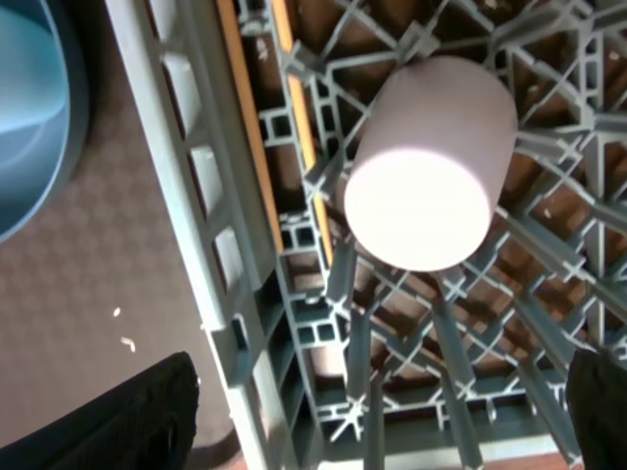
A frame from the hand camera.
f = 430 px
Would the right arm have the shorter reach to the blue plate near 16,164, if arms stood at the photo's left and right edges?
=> no
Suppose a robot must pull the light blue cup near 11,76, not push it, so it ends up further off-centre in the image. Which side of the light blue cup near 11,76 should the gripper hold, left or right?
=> left
